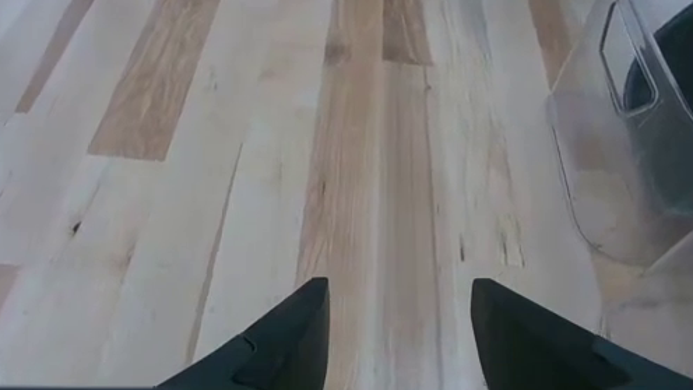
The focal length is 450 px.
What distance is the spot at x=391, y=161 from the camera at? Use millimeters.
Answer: 296
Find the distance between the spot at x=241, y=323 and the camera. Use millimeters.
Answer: 229
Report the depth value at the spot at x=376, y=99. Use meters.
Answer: 0.325
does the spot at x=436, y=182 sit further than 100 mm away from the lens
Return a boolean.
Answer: True
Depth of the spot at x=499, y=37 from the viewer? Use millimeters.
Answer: 381
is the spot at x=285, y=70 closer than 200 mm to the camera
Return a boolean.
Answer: False
